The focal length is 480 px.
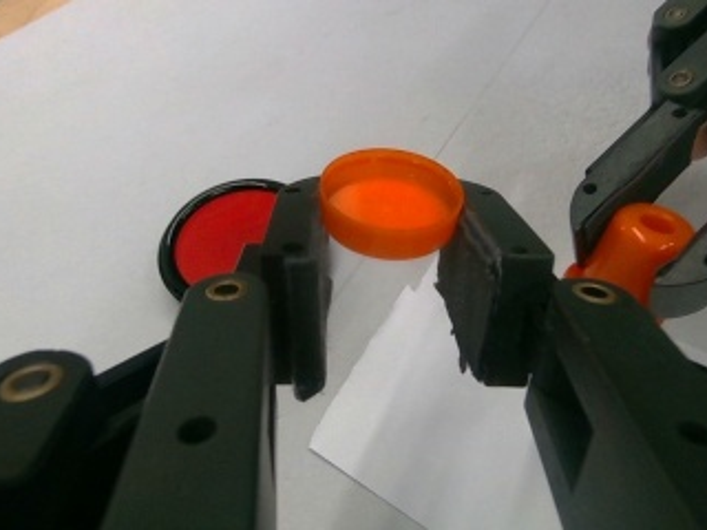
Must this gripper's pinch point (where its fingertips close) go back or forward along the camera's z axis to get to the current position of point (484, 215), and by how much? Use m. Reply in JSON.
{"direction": "back", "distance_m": 0.018}

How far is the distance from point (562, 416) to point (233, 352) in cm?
5.3

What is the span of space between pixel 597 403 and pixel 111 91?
0.30 m

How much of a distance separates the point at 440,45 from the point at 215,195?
176 millimetres

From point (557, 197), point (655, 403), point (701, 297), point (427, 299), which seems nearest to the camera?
point (655, 403)

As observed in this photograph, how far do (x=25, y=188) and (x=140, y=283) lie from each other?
0.09 meters

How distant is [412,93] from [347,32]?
7.5 cm

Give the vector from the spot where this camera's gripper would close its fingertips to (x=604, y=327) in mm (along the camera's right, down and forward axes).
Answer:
(31, 13, -41)

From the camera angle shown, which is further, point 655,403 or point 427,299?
point 427,299

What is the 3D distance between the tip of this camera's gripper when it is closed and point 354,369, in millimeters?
79

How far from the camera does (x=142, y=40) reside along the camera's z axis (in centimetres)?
30.6

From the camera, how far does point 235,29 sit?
31.1 cm

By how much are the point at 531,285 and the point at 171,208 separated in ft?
0.61

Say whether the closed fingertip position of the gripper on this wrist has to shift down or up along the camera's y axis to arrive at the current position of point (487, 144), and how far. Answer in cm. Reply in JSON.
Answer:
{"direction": "up", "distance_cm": 5.6}

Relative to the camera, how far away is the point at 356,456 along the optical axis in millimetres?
157

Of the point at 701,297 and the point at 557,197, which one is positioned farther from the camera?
the point at 557,197

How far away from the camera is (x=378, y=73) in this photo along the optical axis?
0.28 m

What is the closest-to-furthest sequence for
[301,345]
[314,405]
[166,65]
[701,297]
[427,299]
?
[301,345]
[701,297]
[314,405]
[427,299]
[166,65]

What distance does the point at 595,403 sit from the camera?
0.06 m

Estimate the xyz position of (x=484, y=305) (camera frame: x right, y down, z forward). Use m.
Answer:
(0.023, 0.007, 0.084)

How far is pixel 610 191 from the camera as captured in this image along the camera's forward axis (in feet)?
0.38

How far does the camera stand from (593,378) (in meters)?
0.06

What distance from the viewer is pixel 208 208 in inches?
8.06

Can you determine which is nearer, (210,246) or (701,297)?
(701,297)

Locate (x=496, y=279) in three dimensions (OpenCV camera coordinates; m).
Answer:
(0.024, 0.002, 0.080)

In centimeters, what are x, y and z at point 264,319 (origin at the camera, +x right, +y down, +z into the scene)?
(-1.3, 0.8, 7.0)

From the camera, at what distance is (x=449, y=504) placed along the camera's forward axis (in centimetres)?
14.8
